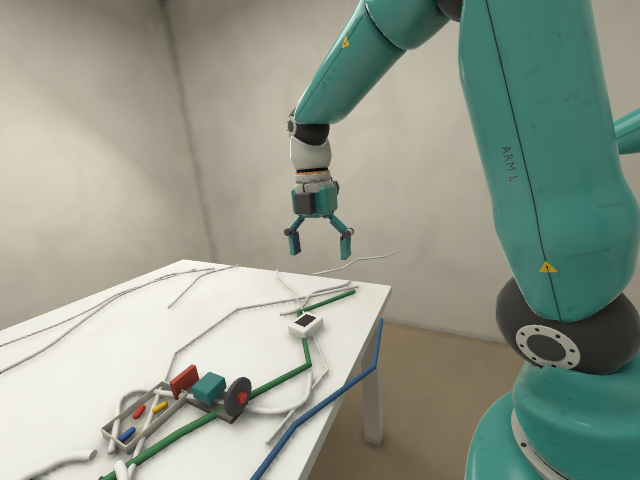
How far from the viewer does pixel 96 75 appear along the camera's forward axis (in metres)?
1.779

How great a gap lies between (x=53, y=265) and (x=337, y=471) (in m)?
1.980

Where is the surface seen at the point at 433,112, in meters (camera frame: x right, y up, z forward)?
(0.662, 0.743, 1.534)

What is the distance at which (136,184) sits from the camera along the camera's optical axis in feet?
6.686

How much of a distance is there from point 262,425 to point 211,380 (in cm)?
14.4

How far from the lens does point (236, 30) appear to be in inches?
76.01

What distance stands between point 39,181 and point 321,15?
1.984 metres

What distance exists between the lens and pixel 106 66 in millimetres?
1827

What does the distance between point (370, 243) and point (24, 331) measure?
1.765 meters

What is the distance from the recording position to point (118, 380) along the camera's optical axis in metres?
0.665

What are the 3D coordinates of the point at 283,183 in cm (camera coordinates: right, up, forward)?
(-29.5, 45.6, 212.4)

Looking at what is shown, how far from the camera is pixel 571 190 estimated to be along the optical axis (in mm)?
199

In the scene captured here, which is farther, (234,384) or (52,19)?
(52,19)

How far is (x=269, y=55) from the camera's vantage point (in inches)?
73.77

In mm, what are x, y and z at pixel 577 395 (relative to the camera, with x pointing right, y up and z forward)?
(230, -139, 235)

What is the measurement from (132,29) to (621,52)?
2.935 metres

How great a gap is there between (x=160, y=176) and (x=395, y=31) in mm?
2423

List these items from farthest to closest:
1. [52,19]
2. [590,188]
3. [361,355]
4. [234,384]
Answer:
[52,19] > [361,355] > [234,384] > [590,188]

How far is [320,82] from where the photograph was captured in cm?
34.5

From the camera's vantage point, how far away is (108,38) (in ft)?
5.999

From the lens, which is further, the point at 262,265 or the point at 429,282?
the point at 262,265

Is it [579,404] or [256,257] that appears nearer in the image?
[579,404]

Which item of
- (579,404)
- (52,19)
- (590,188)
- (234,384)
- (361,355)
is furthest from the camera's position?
(52,19)
